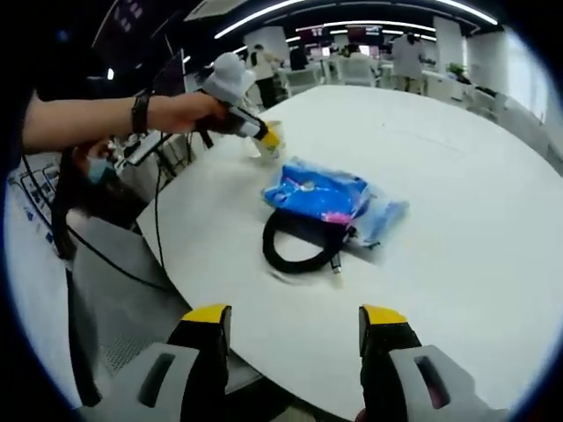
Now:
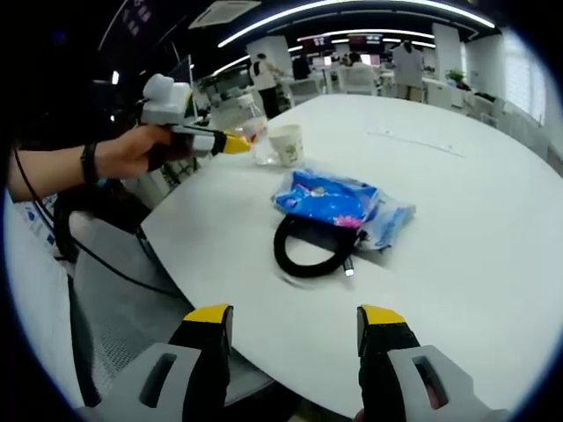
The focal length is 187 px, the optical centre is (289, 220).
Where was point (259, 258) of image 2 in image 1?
[249, 252]
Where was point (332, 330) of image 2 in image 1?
[319, 326]
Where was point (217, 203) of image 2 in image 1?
[210, 197]
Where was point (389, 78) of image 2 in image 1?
[388, 70]
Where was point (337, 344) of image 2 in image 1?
[323, 340]
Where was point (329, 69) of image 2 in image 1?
[327, 59]
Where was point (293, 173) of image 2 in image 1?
[283, 167]
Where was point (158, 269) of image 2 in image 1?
[153, 265]
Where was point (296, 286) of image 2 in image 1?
[284, 282]
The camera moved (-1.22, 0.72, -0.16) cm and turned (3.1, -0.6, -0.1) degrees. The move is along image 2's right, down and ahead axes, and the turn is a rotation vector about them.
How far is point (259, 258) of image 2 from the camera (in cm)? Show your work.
Match in image 1: (249, 252)
Lens distortion: small
Without the rotation = (249, 252) rotated by (-3.1, 0.6, 0.1) degrees = (251, 262)
Shift in x = 251 − 259 = -8 px, too small to triangulate
Depth by eye ≈ 26.5 cm
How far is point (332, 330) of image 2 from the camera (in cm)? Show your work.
Match in image 1: (319, 326)
Lens distortion: too large to triangulate
Depth by eye ≈ 17.4 cm
